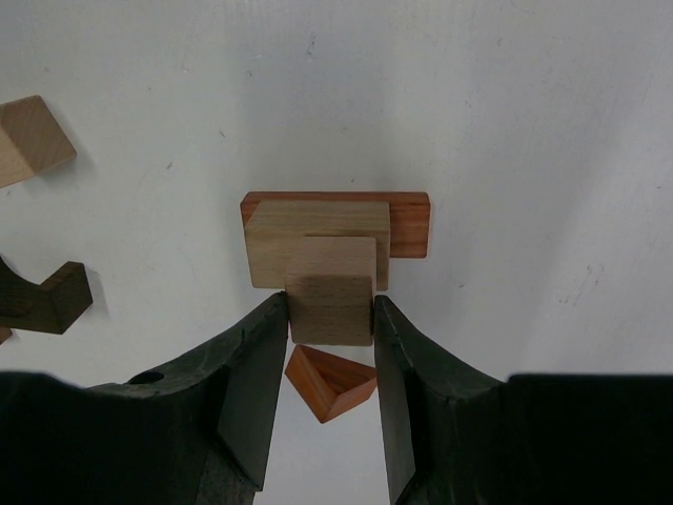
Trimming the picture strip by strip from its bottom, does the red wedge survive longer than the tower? no
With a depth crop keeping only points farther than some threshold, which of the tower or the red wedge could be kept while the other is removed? the red wedge
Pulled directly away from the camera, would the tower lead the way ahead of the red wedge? no
